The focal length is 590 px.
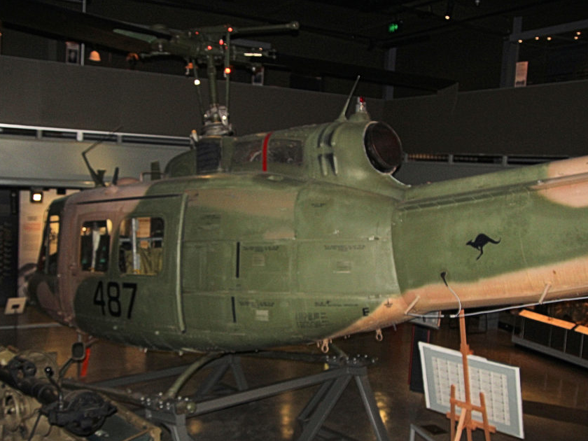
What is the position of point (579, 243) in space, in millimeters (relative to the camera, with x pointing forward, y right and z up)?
(3828, 1840, -147)

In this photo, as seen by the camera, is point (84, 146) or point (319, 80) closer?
point (84, 146)

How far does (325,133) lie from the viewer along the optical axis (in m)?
5.35

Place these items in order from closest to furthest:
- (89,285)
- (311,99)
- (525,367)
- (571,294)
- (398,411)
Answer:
1. (571,294)
2. (89,285)
3. (398,411)
4. (525,367)
5. (311,99)

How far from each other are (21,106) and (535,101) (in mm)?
9633

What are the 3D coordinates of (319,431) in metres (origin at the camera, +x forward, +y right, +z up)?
(7.08, 0.31, -2.54)

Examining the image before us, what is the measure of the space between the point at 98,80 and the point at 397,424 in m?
8.28

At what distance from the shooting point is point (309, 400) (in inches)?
322

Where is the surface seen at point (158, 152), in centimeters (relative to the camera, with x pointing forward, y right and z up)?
(1166, -268, 134)

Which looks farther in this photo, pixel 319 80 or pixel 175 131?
pixel 319 80

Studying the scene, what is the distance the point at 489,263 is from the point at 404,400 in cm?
498

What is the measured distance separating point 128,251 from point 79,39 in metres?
2.83

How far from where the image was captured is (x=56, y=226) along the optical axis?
6.94 meters

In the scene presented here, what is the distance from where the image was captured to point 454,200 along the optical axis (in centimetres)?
437

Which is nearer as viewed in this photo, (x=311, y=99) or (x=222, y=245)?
(x=222, y=245)

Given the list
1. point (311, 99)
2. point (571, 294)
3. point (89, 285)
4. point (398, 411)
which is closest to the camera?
point (571, 294)

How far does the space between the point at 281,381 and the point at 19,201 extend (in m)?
10.8

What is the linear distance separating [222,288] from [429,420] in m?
4.11

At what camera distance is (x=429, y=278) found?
444 cm

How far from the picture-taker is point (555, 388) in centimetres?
928

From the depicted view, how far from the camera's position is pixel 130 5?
45.8ft

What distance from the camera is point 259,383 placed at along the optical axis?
9137 mm

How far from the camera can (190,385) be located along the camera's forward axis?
29.5ft
